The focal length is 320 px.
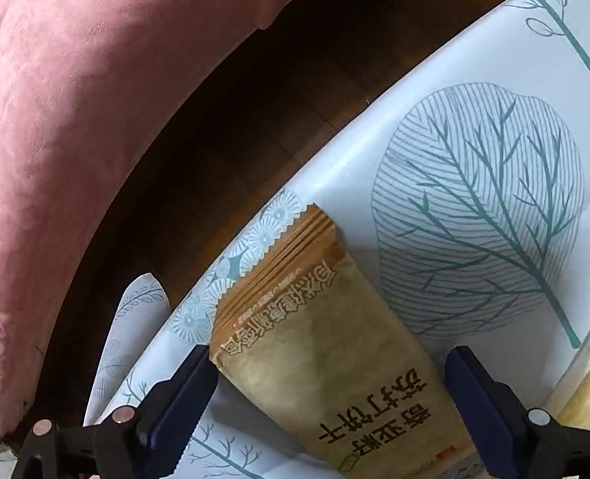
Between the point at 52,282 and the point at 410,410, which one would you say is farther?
the point at 52,282

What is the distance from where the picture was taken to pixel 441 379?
0.318 ft

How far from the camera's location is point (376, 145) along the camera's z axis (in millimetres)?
97

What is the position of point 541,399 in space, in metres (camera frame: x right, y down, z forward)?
(0.117, 0.076, 0.106)

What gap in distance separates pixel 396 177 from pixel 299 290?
47mm

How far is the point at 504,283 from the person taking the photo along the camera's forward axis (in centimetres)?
9.9

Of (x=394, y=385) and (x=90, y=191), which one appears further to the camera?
(x=90, y=191)

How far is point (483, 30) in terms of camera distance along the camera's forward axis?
0.08 metres

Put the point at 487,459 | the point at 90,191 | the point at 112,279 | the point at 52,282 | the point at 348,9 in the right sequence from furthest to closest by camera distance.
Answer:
1. the point at 112,279
2. the point at 348,9
3. the point at 52,282
4. the point at 90,191
5. the point at 487,459

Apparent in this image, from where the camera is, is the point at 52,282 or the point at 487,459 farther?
the point at 52,282

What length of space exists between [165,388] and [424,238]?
9.5 cm

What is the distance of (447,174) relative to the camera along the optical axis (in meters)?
0.10

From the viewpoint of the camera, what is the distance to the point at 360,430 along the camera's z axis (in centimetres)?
9.9

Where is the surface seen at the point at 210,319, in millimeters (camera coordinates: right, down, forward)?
(-32, 30, 115)

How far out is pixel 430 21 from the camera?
0.65 metres

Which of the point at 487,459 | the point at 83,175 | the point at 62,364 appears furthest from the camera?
the point at 62,364

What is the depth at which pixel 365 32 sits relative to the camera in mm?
684

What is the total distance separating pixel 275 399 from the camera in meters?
0.10

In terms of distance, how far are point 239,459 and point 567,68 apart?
231 mm

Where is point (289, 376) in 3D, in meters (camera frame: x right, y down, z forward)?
(-0.002, 0.043, 0.095)

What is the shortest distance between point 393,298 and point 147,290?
1.092 feet

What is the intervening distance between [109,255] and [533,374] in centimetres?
102.7

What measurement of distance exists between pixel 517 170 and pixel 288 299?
0.09 m
